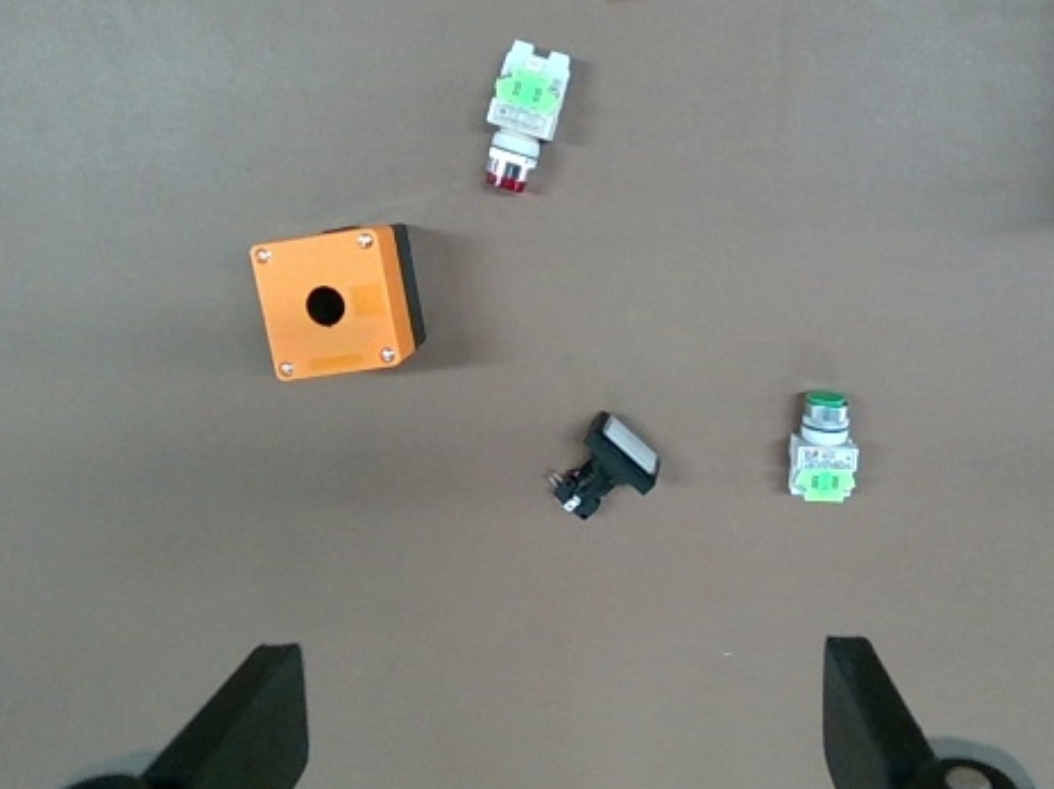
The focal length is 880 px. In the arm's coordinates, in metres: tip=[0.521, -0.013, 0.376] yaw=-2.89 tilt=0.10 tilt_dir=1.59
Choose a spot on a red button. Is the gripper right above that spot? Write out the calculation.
Red button: pixel (527, 109)
Spot straight below the gripper: (624, 307)
Gap right in the image ≈ -0.052 m
Gap up in the image ≈ 0.120 m
Image right, in the arm's axes = (cos(yaw), sin(yaw)) = (cos(-2.89), sin(-2.89)) = (-0.969, -0.249)
Image up, in the arm's axes = (-sin(yaw), cos(yaw)) = (0.249, -0.969)
Move = gap right · image right + gap up · image up = -0.052 · (-0.969, -0.249) + 0.120 · (0.249, -0.969) = (0.080, -0.103) m
New position = tip + move = (0.521, -0.013) + (0.080, -0.103) = (0.601, -0.116) m
Length of the move = √(0.080² + (-0.103)²) = 0.130 m
Lined up (within 0.02 m)? 0.130 ≥ 0.02, so no
